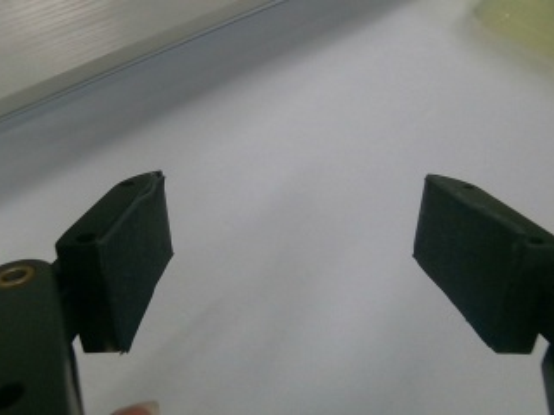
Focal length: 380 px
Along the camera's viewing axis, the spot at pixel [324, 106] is 22 centimeters out.
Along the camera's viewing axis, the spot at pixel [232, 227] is 18 centimeters out.
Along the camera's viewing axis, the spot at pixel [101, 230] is 7 centimeters out.
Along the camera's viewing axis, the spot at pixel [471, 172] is 21 centimeters out.
